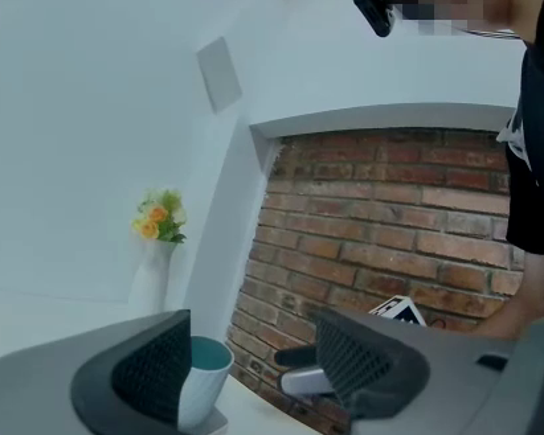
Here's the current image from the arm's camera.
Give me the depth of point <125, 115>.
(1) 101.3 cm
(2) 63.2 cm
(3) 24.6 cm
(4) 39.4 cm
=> 4
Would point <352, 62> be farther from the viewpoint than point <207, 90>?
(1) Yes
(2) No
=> 2
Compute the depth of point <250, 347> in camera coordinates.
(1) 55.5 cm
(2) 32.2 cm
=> 1
